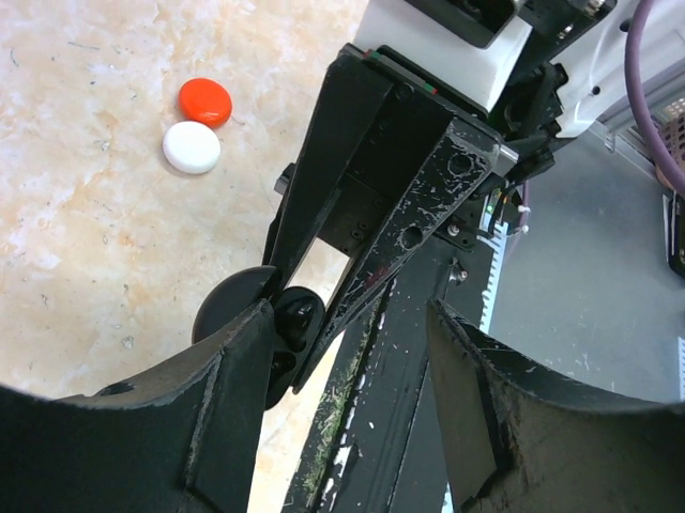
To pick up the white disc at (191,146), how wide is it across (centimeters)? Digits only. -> 4.8
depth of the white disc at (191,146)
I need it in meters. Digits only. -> 0.369
